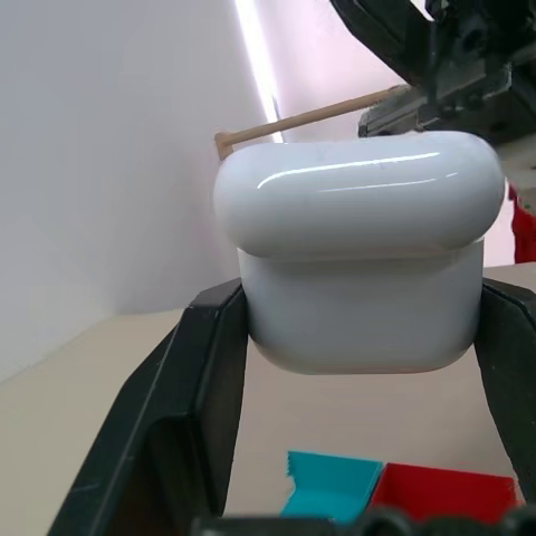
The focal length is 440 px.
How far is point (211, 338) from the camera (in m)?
0.07
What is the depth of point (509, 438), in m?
0.08
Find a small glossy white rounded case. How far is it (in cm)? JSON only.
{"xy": [355, 251], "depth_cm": 7.9}
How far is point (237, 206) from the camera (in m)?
0.08
